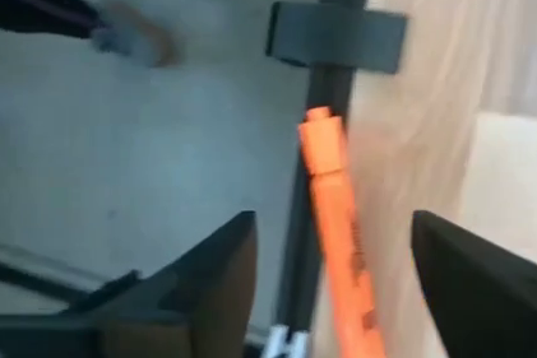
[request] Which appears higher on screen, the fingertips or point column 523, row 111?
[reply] Point column 523, row 111.
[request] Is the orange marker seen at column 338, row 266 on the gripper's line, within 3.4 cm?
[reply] No.
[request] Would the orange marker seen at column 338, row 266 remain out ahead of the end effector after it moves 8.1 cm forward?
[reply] No.
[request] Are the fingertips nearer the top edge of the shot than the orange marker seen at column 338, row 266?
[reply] Yes.
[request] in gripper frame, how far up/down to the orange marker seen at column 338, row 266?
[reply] Down: 5.5 cm.
